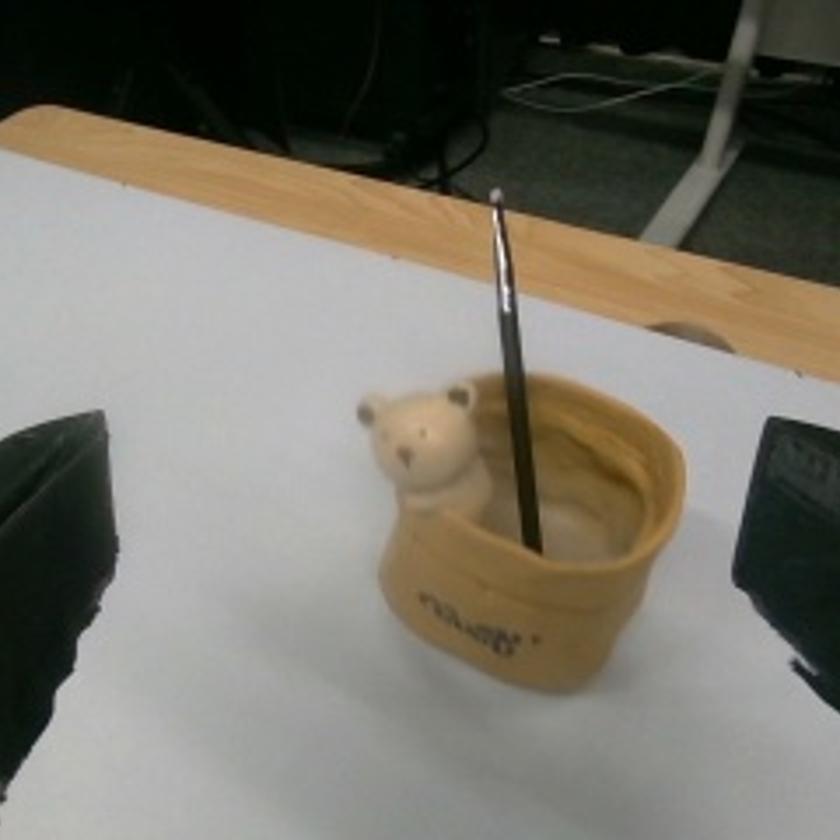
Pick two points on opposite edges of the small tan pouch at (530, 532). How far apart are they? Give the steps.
Real size ≈ 9.2 cm
Edges: (467, 661), (601, 392)
Apparent size = sqrt((601 - 467)^2 + (661 - 392)^2) = 301 px
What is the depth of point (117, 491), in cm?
31.5
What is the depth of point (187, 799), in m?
0.230
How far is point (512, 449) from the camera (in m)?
0.232
